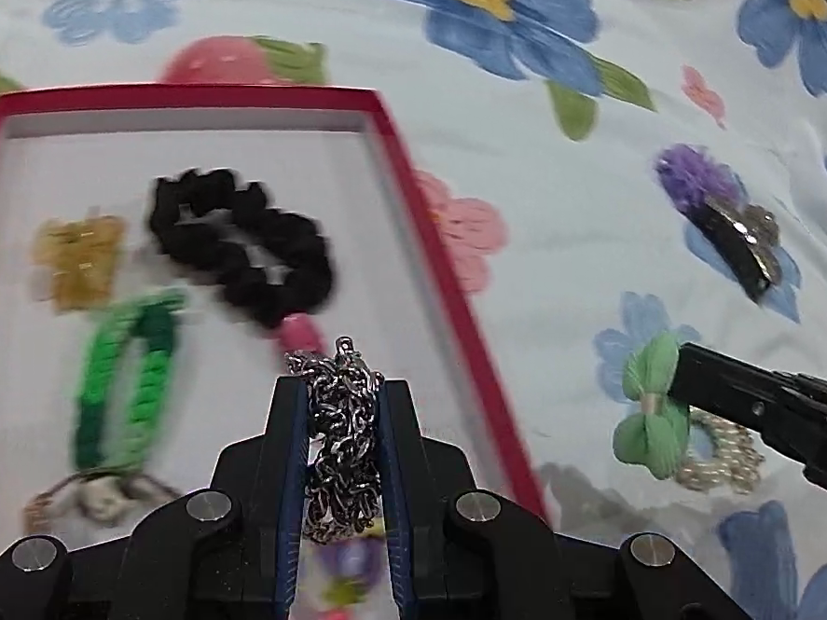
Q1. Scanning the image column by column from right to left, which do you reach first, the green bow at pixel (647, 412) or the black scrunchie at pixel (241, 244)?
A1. the green bow

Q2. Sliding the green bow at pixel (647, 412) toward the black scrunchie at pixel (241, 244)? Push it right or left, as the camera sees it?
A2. left

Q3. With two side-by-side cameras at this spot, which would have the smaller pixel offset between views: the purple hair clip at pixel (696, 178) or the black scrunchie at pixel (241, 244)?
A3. the purple hair clip

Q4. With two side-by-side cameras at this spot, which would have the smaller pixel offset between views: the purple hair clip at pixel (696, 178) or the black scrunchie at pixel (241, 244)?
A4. the purple hair clip

